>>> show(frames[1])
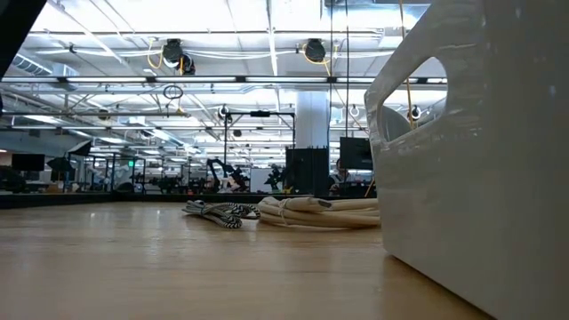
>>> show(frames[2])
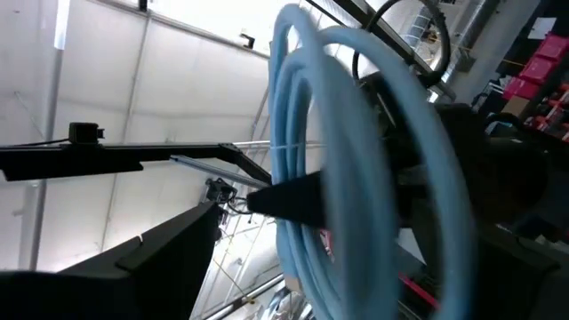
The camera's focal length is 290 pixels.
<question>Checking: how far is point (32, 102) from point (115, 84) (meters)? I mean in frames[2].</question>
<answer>About 0.49 meters.</answer>
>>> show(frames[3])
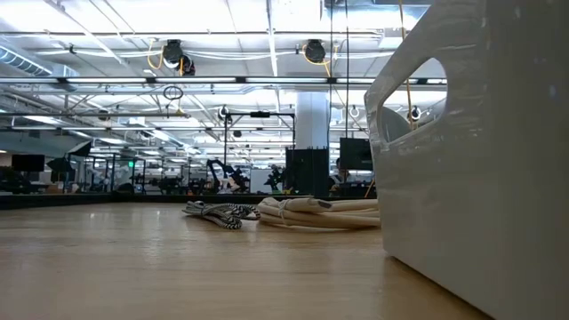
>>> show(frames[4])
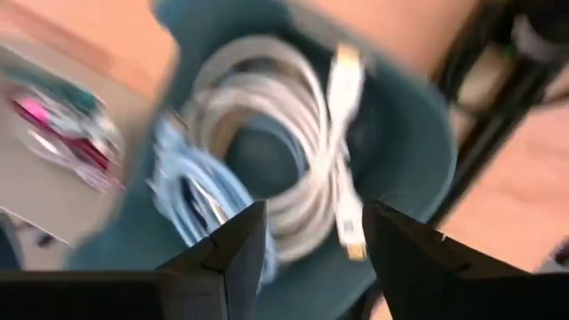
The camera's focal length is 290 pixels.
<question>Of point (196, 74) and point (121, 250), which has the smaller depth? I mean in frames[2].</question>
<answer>Point (121, 250).</answer>
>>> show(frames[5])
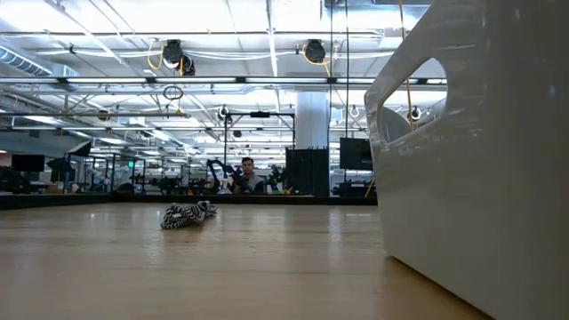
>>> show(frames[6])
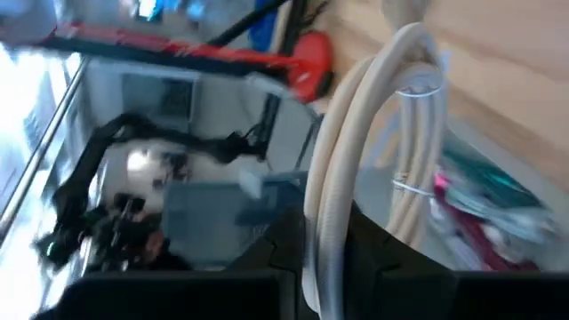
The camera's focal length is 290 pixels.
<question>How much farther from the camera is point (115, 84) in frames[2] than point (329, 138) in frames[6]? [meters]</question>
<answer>1.96 meters.</answer>
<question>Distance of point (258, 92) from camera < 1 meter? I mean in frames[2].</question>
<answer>No.</answer>
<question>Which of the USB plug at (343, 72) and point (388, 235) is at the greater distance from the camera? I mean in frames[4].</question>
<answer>The USB plug at (343, 72).</answer>
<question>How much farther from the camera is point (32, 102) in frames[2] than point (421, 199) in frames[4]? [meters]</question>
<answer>1.60 meters.</answer>
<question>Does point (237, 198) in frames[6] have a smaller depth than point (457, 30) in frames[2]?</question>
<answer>Yes.</answer>
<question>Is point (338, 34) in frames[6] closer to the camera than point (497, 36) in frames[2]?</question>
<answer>Yes.</answer>
